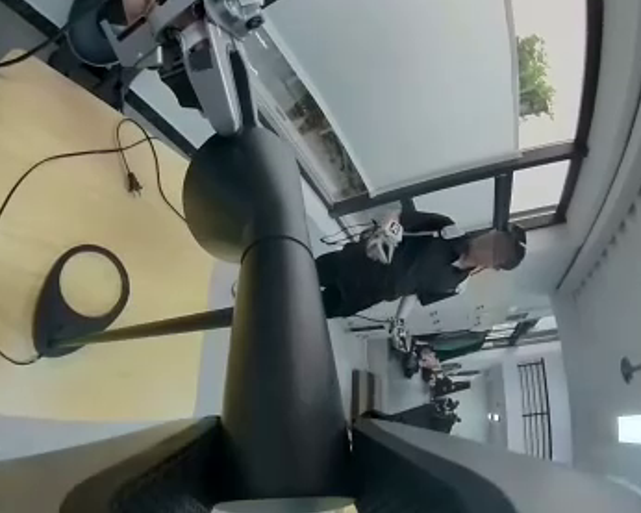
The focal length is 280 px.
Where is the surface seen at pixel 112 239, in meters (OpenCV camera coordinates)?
(-0.388, -0.039, 0.442)

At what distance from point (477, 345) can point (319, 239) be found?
9.452 feet

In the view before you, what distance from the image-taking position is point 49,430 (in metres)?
0.628

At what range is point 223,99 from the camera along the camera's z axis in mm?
214

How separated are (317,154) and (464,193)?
1300mm

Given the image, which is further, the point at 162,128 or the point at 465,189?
the point at 465,189

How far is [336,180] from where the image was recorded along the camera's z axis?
2.347 meters

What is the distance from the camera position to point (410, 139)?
6.372ft

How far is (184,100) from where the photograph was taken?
0.268 meters

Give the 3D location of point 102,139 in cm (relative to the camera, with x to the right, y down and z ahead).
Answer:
(-43.0, -24.9, 45.2)

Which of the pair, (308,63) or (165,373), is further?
(308,63)

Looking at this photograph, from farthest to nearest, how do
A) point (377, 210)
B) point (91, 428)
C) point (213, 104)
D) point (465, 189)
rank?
point (377, 210) > point (465, 189) > point (91, 428) > point (213, 104)

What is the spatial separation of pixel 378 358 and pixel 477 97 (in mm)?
3272

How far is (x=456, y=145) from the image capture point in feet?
6.350

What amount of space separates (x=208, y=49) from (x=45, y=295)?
1.380ft

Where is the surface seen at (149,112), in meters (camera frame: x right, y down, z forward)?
(-0.944, -0.849, 1.339)

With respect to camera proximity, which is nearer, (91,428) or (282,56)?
(91,428)

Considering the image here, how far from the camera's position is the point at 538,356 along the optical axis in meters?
6.206

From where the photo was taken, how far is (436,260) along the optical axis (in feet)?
4.380

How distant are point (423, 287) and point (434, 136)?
115.8 cm

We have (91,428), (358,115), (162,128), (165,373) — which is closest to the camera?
(165,373)

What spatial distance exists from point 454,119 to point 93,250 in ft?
6.876

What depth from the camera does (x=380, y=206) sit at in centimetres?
270.7
